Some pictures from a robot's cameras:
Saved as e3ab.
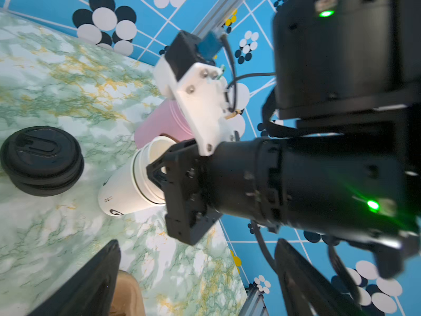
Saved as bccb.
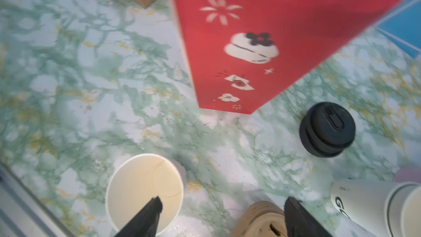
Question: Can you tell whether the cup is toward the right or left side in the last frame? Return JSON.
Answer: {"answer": "right"}

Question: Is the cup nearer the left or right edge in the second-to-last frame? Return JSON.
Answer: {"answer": "left"}

